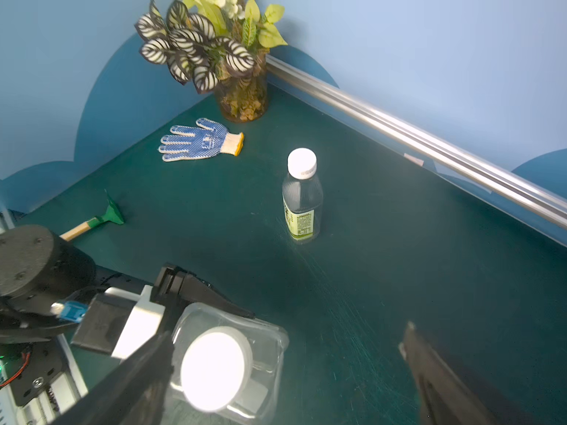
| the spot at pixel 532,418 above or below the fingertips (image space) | Below. |
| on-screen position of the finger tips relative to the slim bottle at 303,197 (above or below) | Below. |
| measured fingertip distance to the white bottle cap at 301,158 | 0.28 m. |
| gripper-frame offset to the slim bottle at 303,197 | Right 0.02 m / down 0.07 m / forward 0.28 m. |
